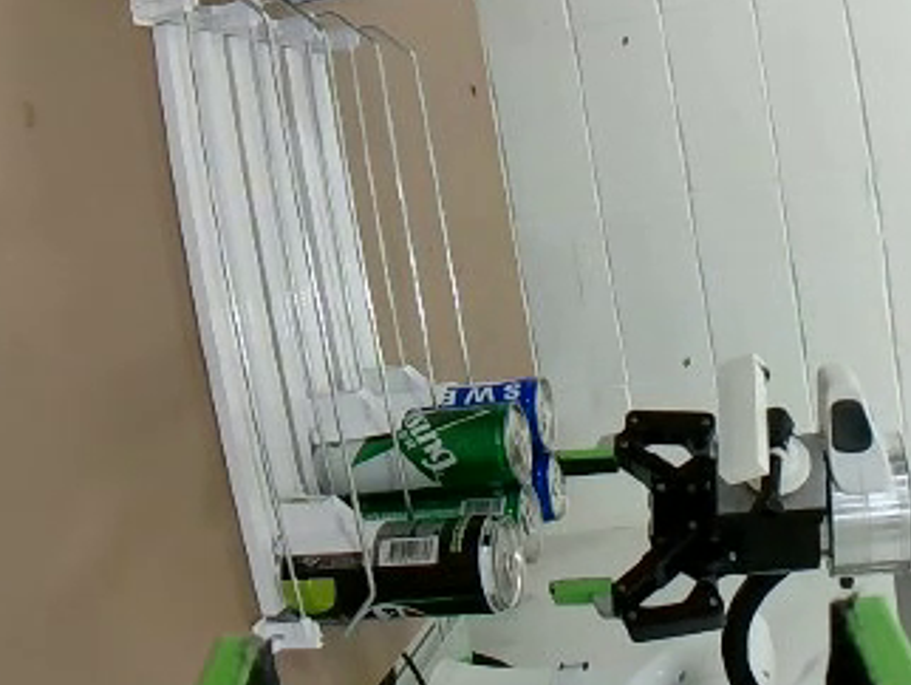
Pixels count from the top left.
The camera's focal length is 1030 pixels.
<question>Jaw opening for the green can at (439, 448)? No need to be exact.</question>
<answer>Approx. 0.05 m.</answer>
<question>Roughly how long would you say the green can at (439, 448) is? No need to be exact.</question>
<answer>Approx. 0.14 m.</answer>
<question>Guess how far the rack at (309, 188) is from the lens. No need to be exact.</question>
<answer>Approx. 0.68 m.</answer>
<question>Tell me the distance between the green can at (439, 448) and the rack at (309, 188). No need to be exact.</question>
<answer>Approx. 0.21 m.</answer>
